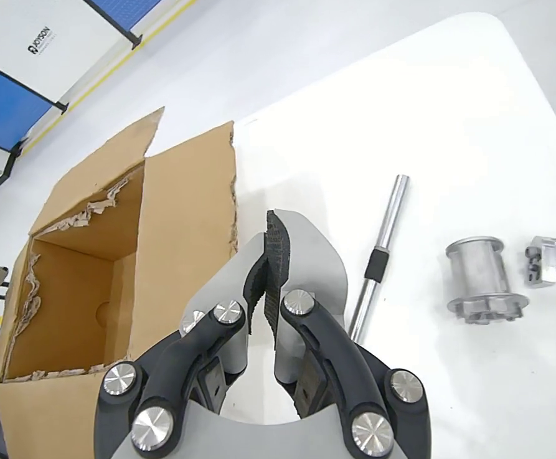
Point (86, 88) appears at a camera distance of 323.7cm.
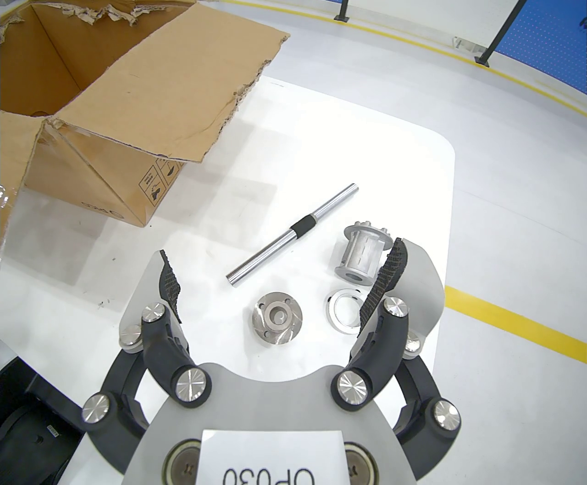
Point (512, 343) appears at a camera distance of 89.4cm.
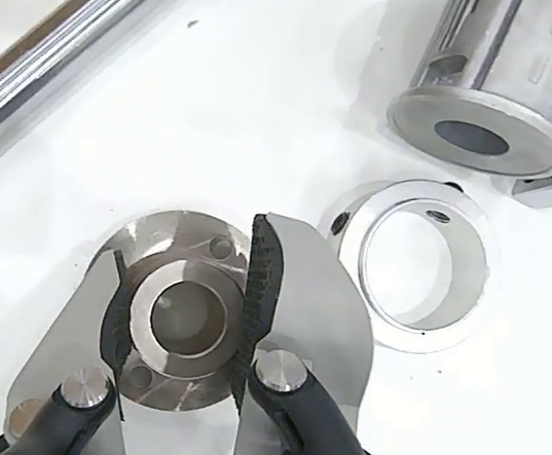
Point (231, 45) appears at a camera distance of 15.2cm.
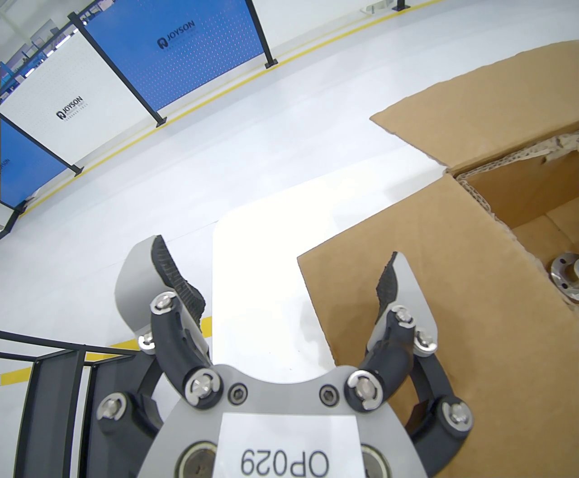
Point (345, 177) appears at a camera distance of 36.5cm.
